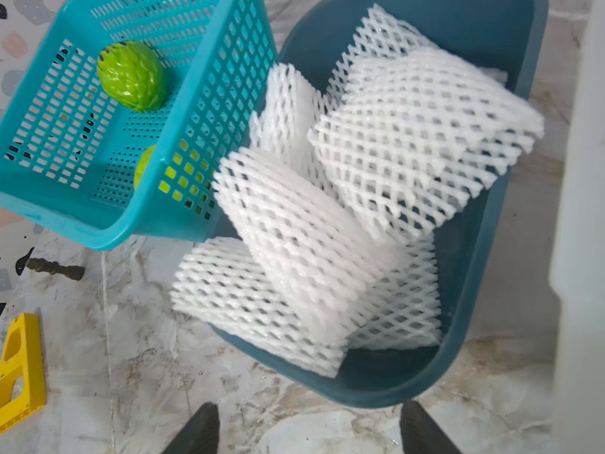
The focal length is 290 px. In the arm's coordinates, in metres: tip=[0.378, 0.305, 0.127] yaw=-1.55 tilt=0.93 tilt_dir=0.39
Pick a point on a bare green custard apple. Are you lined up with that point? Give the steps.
Bare green custard apple: pixel (130, 70)
Going straight down, the gripper lands at: (352, 407)
Error right in the image ≈ -0.251 m
Error up in the image ≈ 0.322 m
Image right, in the arm's axes = (cos(yaw), sin(yaw)) = (cos(-1.55), sin(-1.55)) = (0.021, -1.000)
Image up, in the arm's axes = (-sin(yaw), cos(yaw)) = (1.000, 0.021)
Move = error right · image right + error up · image up = -0.251 · (0.021, -1.000) + 0.322 · (1.000, 0.021) = (0.317, 0.258) m
Goal = tip + move = (0.378, 0.305) + (0.317, 0.258) = (0.695, 0.563) m
Distance to move = √(0.317² + 0.258²) = 0.409 m
Lined up (within 0.02 m)? 0.409 ≥ 0.02, so no
